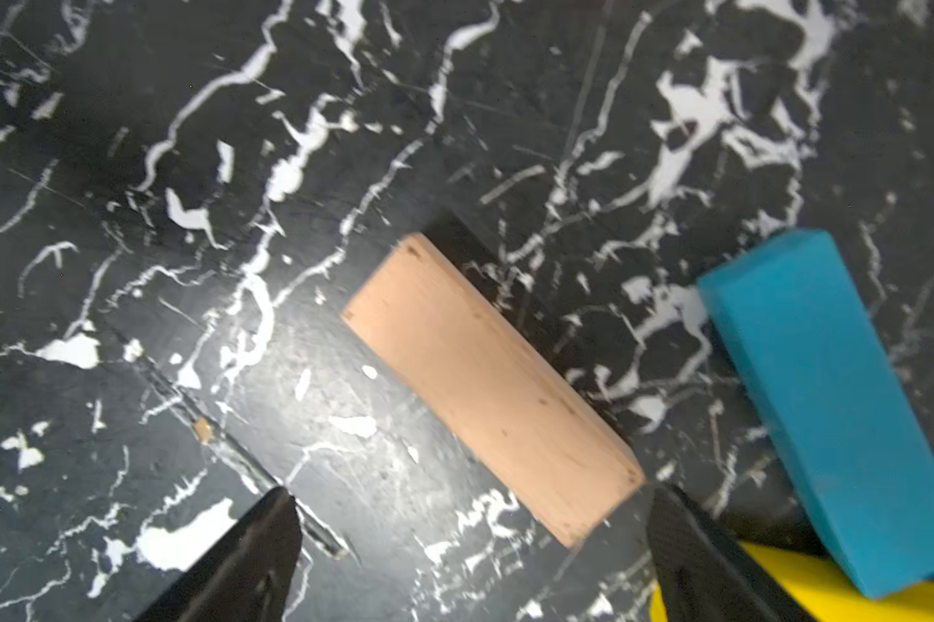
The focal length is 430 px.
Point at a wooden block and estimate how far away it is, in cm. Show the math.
Location: (418, 311)
Opposite edges: (377, 271), (611, 511)
Size in pixels = √((611 - 377)² + (511 - 271)²) = 335 px
True size ≈ 8.9 cm
Depth = focal length · true size / size in pixels = 430 · 8.9 / 335 = 11.4 cm
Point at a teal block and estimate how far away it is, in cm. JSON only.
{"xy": [785, 306], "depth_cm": 10.6}
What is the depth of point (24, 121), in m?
0.133
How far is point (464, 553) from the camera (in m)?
0.137
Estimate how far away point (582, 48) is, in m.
0.116
